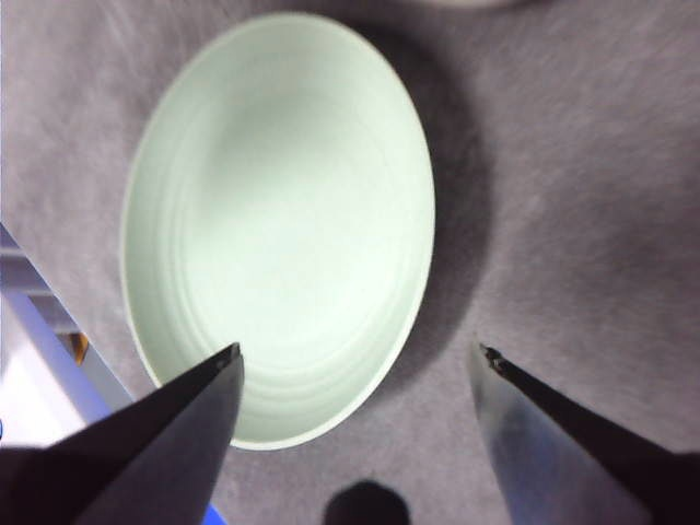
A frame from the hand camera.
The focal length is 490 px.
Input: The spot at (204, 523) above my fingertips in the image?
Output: No.
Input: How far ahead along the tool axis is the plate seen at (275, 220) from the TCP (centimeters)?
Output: About 14.2 centimeters.
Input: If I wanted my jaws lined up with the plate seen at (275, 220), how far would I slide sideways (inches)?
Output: Left: 1.7 inches.
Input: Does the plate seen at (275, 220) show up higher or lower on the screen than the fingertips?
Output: Higher.
